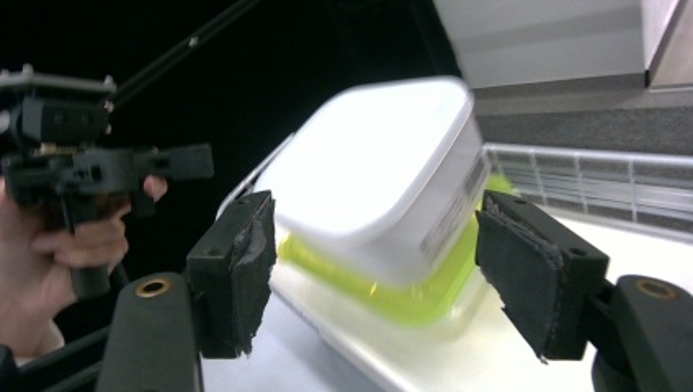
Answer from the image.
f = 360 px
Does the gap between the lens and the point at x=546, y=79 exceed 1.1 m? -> yes
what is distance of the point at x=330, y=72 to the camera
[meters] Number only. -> 1.41
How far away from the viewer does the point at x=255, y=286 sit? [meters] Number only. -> 0.08
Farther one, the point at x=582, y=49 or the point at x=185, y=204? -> point at x=582, y=49
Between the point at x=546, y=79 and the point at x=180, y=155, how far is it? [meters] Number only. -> 1.80
